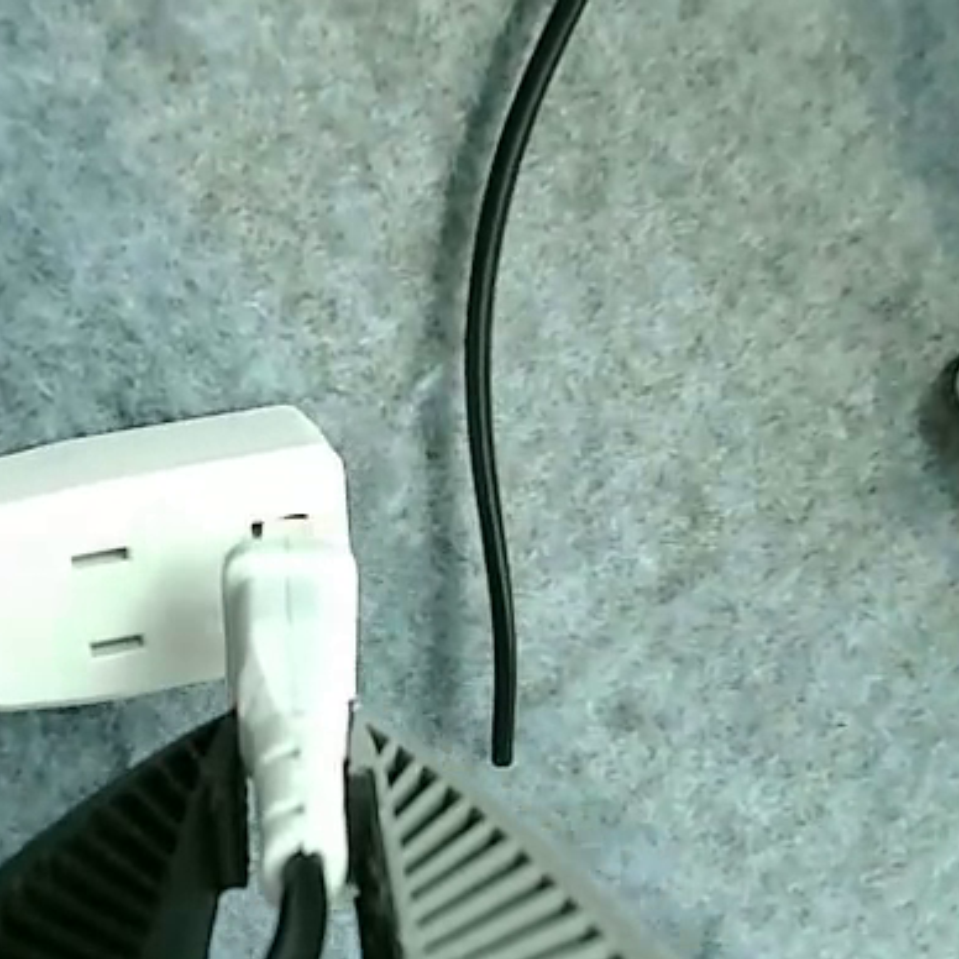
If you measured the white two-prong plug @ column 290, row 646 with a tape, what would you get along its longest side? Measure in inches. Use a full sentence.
The longest side of the white two-prong plug @ column 290, row 646 is approximately 1.3 in.
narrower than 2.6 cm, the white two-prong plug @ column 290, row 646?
yep
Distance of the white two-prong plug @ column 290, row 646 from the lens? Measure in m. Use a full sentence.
The distance between the lens and the white two-prong plug @ column 290, row 646 is 0.116 m.
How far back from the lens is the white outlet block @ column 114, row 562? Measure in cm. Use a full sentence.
The white outlet block @ column 114, row 562 has a depth from the camera of 13.3 cm.
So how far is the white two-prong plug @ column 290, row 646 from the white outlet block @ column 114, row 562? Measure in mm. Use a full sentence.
The distance of the white two-prong plug @ column 290, row 646 from the white outlet block @ column 114, row 562 is about 29 mm.
